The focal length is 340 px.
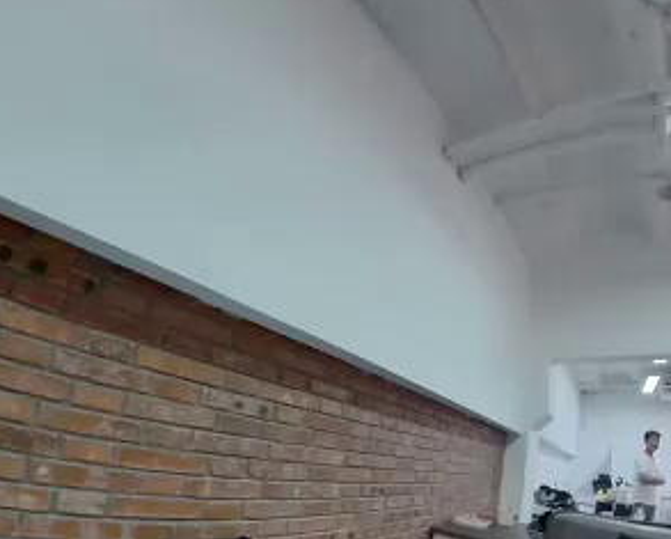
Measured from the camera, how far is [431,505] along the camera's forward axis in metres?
1.49

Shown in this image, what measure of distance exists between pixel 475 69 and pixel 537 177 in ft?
3.21

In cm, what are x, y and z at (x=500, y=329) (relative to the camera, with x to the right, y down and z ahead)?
(117.6, 38.1, 230.1)

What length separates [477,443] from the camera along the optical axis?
80.96 inches

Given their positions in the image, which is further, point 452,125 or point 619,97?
point 452,125

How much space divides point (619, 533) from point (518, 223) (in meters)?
3.28

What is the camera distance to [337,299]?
1.09 metres

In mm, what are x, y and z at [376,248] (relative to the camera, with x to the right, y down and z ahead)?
(152, -79, 1313)

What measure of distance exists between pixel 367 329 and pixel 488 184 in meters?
2.00

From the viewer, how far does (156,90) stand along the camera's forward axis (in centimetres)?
79.7

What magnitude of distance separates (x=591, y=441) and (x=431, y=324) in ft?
23.17

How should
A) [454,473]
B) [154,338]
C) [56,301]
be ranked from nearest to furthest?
[56,301] < [154,338] < [454,473]

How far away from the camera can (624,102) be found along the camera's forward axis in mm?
1463

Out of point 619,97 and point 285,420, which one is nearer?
point 285,420

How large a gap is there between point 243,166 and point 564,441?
6586 millimetres

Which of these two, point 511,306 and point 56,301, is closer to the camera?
point 56,301

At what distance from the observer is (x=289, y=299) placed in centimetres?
94.6

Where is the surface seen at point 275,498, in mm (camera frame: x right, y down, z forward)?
(-193, 674, 881)

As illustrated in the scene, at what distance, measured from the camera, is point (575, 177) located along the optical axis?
7.572 ft

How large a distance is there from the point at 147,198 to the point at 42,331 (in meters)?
0.35

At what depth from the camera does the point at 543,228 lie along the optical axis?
2929 mm

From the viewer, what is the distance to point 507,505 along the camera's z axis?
215.0cm

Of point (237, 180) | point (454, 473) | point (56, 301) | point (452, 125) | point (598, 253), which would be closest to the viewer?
point (56, 301)
